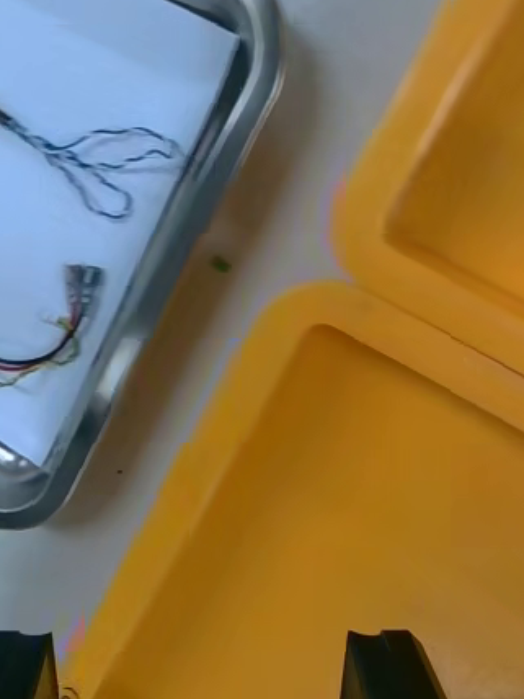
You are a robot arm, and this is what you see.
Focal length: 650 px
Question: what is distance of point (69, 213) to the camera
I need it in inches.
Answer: 10.9 inches

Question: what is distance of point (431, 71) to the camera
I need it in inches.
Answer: 7.5 inches

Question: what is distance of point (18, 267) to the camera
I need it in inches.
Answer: 11.2 inches

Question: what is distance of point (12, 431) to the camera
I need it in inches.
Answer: 11.9 inches

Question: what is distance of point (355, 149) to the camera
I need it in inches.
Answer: 10.3 inches

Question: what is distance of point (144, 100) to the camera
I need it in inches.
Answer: 10.3 inches

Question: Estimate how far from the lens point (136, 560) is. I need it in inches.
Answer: 9.4 inches

